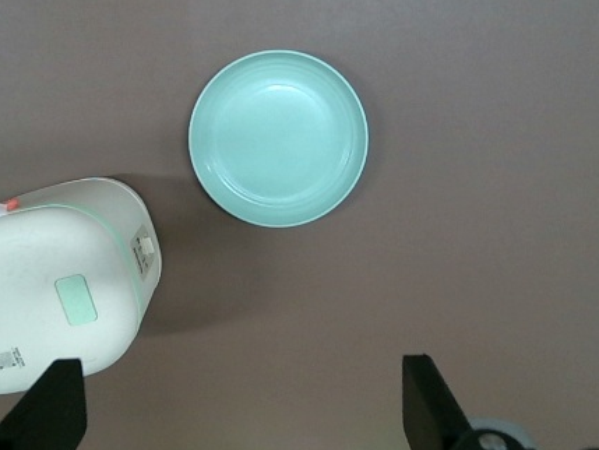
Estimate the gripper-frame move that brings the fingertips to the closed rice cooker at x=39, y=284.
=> Left: 20.0 cm, down: 8.7 cm and forward: 29.5 cm
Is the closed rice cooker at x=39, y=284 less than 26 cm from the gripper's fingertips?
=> No
